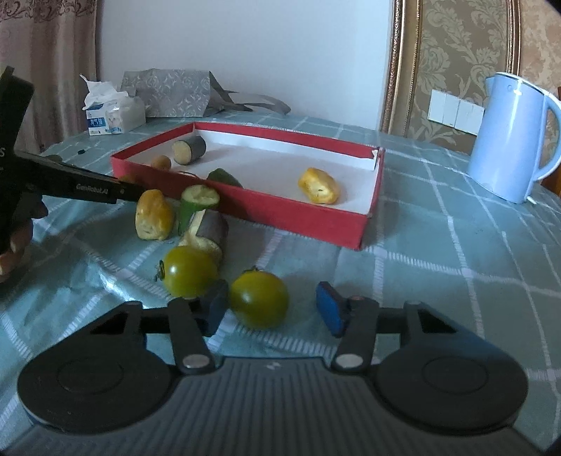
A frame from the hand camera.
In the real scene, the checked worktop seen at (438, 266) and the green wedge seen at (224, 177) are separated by 21.6 centimetres, point to point.
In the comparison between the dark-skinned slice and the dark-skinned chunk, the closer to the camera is the dark-skinned chunk.
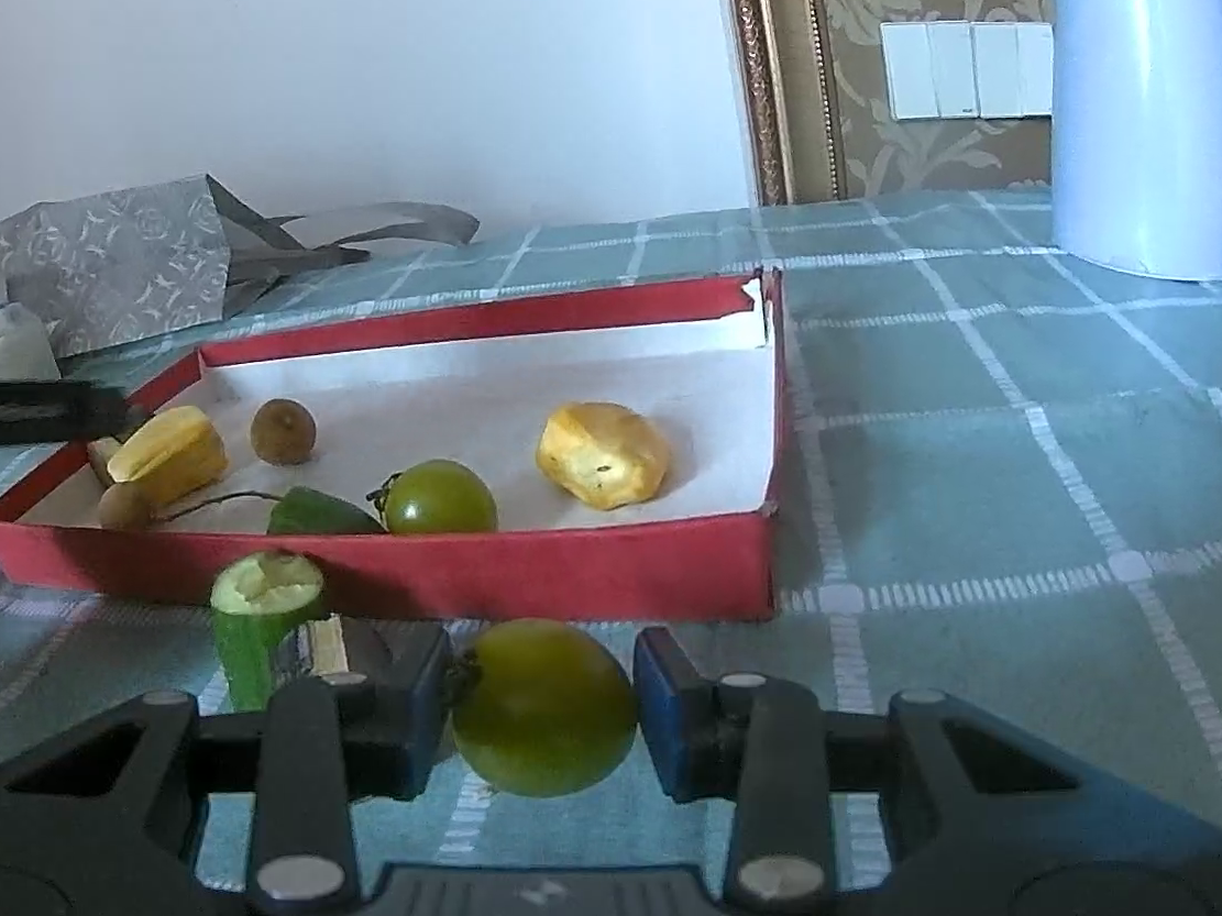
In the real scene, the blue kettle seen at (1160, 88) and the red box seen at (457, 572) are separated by 46.5 centimetres, point to point.
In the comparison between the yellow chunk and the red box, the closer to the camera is the red box.
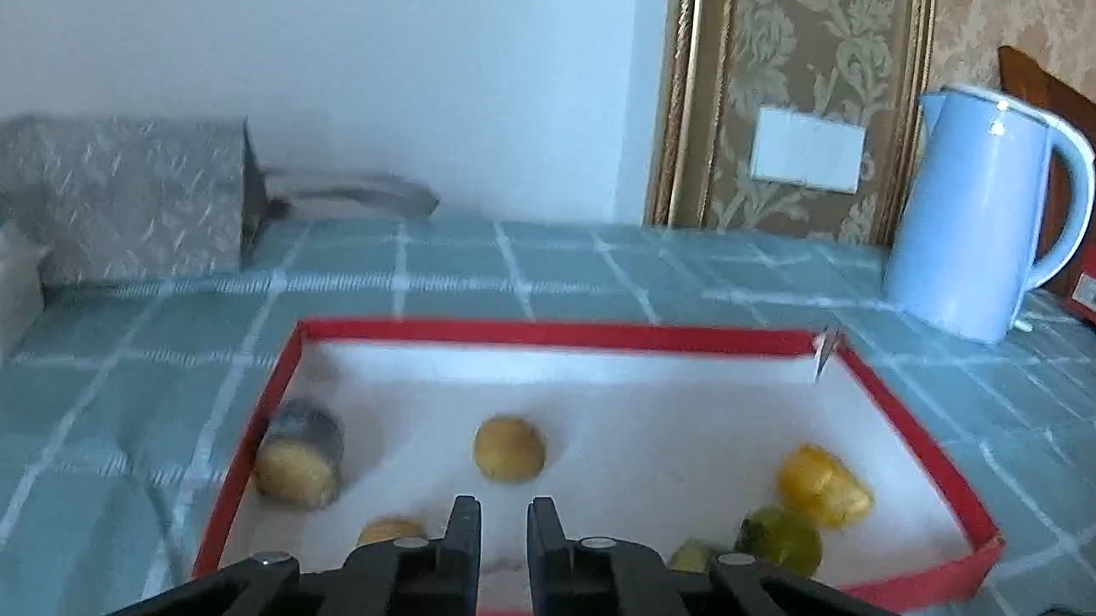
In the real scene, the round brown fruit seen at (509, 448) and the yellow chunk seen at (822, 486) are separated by 14.2 centimetres, point to point.
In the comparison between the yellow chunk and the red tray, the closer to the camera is the yellow chunk.
